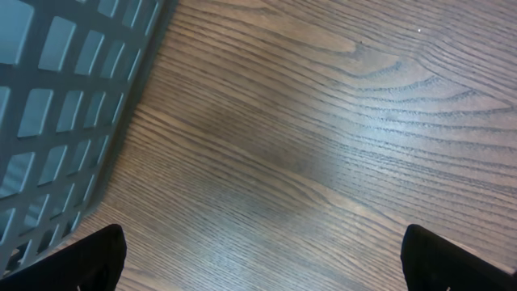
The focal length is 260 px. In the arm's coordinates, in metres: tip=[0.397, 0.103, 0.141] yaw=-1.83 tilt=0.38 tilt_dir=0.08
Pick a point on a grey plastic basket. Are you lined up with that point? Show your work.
Grey plastic basket: pixel (79, 44)
Going straight down, the gripper lands at: (280, 167)
Gap right in the image ≈ -0.104 m
Gap up in the image ≈ 0.083 m
Image right, in the arm's axes = (cos(yaw), sin(yaw)) = (cos(-1.83), sin(-1.83)) = (-0.256, -0.967)
Image up, in the arm's axes = (-sin(yaw), cos(yaw)) = (0.967, -0.256)
Move = gap right × image right + gap up × image up = -0.104 × (-0.256, -0.967) + 0.083 × (0.967, -0.256) = (0.107, 0.079) m
Target = tip + move = (0.397, 0.103) + (0.107, 0.079) = (0.504, 0.182) m
Length of the move = √(0.107² + 0.079²) = 0.133 m
Lined up (within 0.02 m)? 0.133 ≥ 0.02, so no
